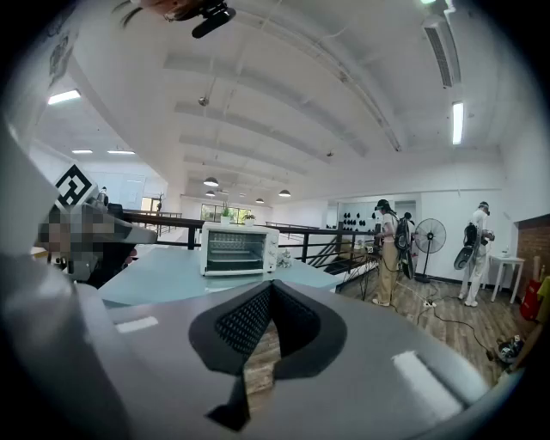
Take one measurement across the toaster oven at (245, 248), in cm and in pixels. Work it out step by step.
Real span ≈ 40.5 cm
Endpoints: (201, 246), (277, 251)
Span in pixels = √((277 − 201)² + (251 − 246)²) = 76 px
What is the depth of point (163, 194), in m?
3.773
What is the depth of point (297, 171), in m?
5.238
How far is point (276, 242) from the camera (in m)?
0.737
